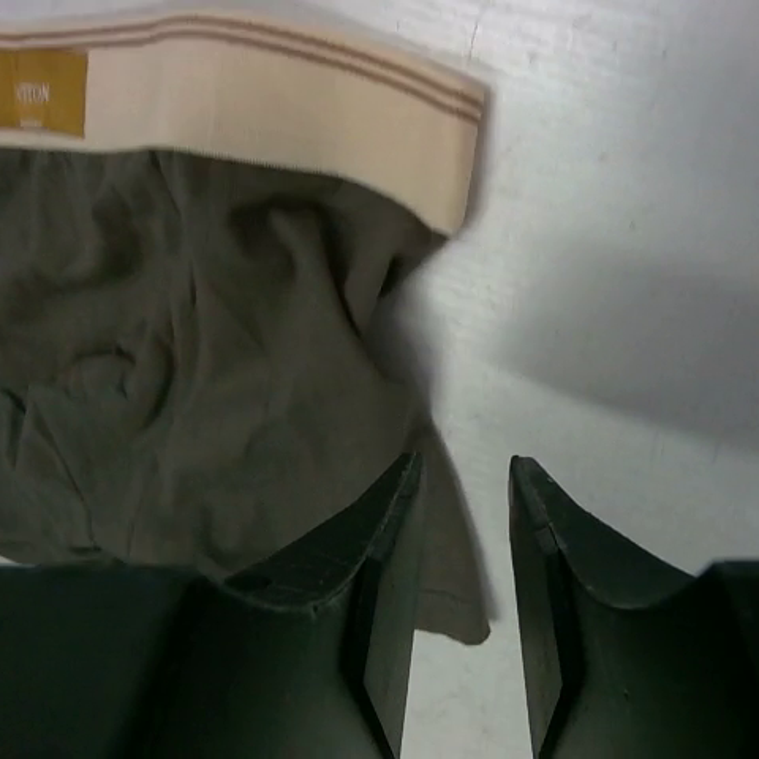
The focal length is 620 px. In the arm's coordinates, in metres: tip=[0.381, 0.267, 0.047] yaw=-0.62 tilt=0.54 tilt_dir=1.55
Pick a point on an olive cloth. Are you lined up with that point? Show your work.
Olive cloth: at (181, 402)
Spot straight below the gripper: (503, 388)
Offset right in the image ≈ -0.117 m
Offset up in the image ≈ -0.018 m
Image right, in the arm's axes = (cos(yaw), sin(yaw)) = (cos(-0.62), sin(-0.62)) = (0.814, -0.581)
Image up, in the arm's axes = (-sin(yaw), cos(yaw)) = (0.581, 0.814)
Move = offset right × image right + offset up × image up = -0.117 × (0.814, -0.581) + (-0.018) × (0.581, 0.814) = (-0.106, 0.053) m
Goal = tip + move = (0.381, 0.267) + (-0.106, 0.053) = (0.275, 0.320) m
Length of the move = √((-0.106)² + 0.053²) = 0.119 m
Lined up (within 0.02 m)? 0.119 ≥ 0.02, so no
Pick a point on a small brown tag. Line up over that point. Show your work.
Small brown tag: at (22, 87)
Spot straight below the gripper: (503, 388)
Offset right in the image ≈ -0.159 m
Offset up in the image ≈ 0.085 m
Image right, in the arm's axes = (cos(yaw), sin(yaw)) = (cos(-0.62), sin(-0.62)) = (0.814, -0.581)
Image up, in the arm's axes = (-sin(yaw), cos(yaw)) = (0.581, 0.814)
Move = offset right × image right + offset up × image up = -0.159 × (0.814, -0.581) + 0.085 × (0.581, 0.814) = (-0.080, 0.162) m
Goal = tip + move = (0.381, 0.267) + (-0.080, 0.162) = (0.301, 0.429) m
Length of the move = √((-0.080)² + 0.162²) = 0.181 m
Lined up to begin with (within 0.02 m)? 0.181 ≥ 0.02, so no
